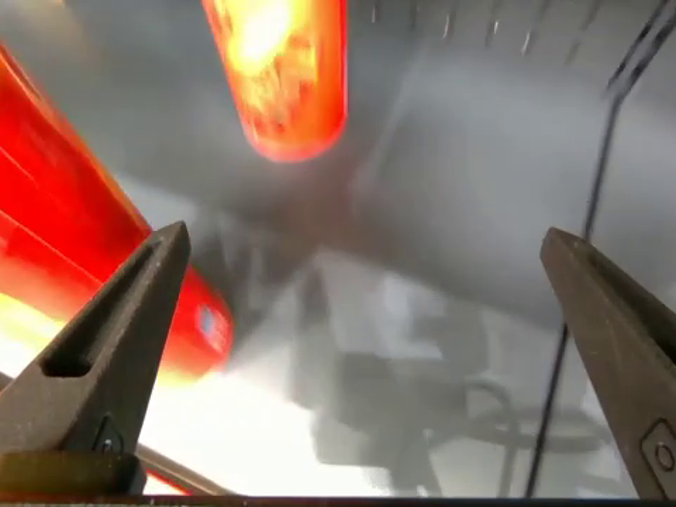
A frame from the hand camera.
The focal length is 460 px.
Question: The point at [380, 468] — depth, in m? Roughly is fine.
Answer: Approximately 0.21 m

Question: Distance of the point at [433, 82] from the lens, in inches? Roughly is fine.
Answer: Approximately 12 in

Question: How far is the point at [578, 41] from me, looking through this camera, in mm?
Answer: Approximately 266 mm

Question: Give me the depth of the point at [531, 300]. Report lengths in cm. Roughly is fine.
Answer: Approximately 24 cm

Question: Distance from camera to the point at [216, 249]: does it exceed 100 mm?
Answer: Yes

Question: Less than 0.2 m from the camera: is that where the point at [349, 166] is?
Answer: No

